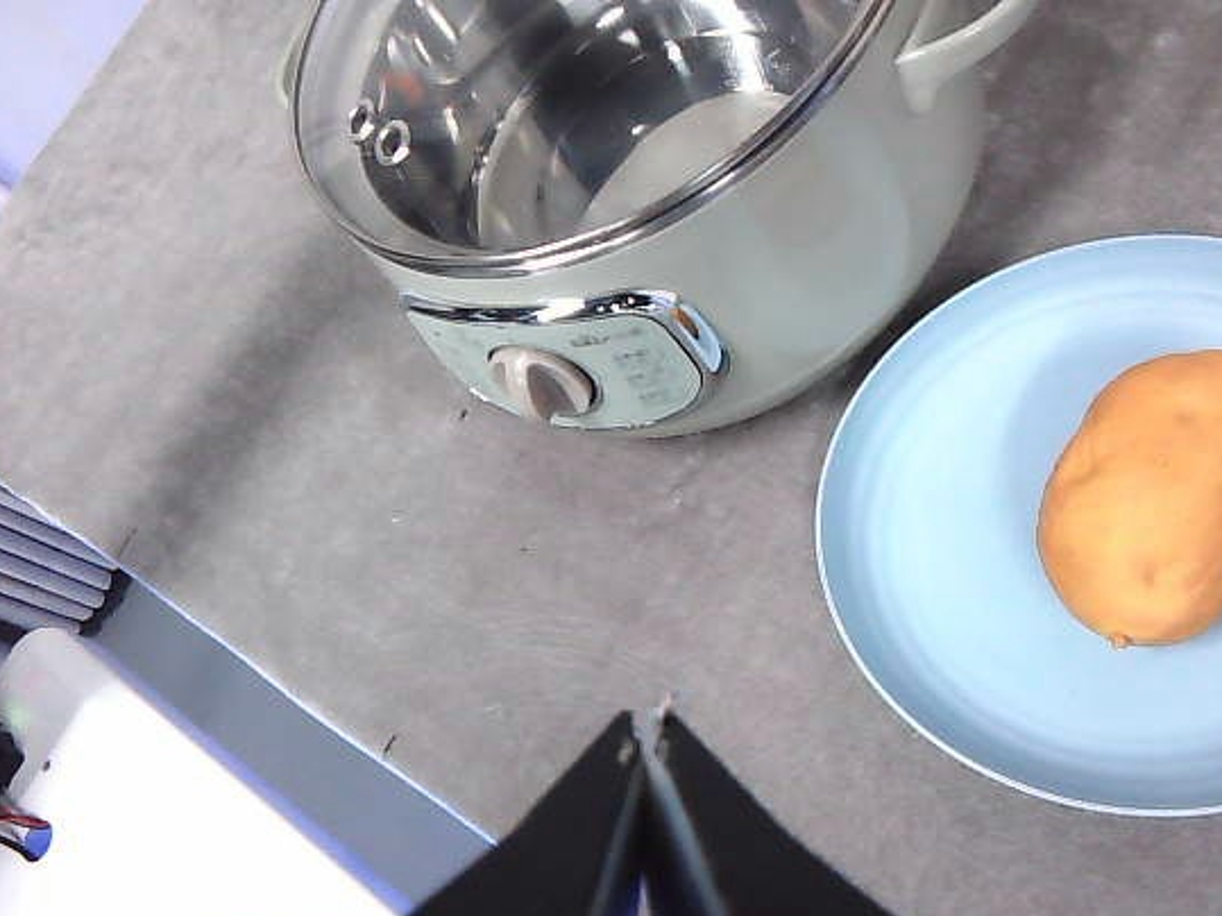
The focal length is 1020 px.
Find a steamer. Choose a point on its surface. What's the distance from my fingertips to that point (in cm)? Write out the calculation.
Where the fingertips would meet: at (645, 737), depth ≈ 13.4 cm
Steamer: at (674, 252), depth ≈ 31.8 cm
Forward = object depth - fingertip depth = 31.8 - 13.4 = 18.4 cm
Right of the fingertips ≈ 0.9 cm
Down from the fingertips ≈ -11.6 cm
Distance = sqrt(forward^2 + right^2 + down^2) = sqrt(18.4^2 + 0.9^2 + (-11.6)^2) = 21.8 cm
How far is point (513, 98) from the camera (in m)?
0.46
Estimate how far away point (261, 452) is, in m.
0.54
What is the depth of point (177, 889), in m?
0.46
